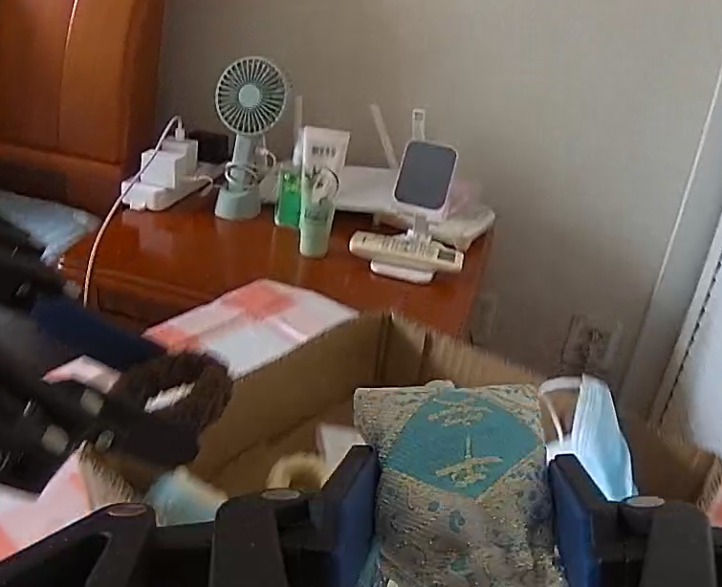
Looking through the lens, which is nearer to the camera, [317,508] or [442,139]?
[317,508]

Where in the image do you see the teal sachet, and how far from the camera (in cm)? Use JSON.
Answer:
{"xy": [467, 474], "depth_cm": 13.5}

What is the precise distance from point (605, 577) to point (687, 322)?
40.67 inches

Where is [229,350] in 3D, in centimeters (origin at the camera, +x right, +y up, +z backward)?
(-10.4, -4.4, -55.6)

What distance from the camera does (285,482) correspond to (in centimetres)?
39.1

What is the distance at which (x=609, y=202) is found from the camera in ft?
3.347

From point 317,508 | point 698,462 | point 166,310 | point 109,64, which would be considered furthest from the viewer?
point 109,64

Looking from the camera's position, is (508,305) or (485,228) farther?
(508,305)

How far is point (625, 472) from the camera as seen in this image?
1.160 feet

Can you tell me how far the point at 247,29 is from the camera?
41.21 inches

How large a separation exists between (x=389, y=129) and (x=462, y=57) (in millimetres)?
156

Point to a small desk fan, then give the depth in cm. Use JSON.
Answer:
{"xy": [251, 106], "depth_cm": 89.5}

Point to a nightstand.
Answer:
[290, 269]

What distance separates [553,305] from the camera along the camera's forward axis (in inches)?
43.88

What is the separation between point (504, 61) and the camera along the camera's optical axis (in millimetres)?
978

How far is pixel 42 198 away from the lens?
98.0cm

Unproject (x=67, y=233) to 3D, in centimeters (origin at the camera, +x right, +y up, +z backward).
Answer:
(-39.5, 7.9, -89.6)

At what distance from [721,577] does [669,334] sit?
1.056 meters

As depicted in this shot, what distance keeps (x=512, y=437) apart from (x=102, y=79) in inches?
35.84

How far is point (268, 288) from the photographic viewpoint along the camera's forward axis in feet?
2.147
